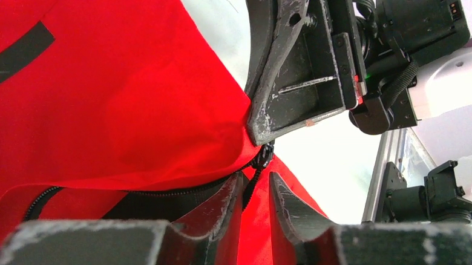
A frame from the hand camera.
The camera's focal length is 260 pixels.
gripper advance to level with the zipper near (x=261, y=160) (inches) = 0.4
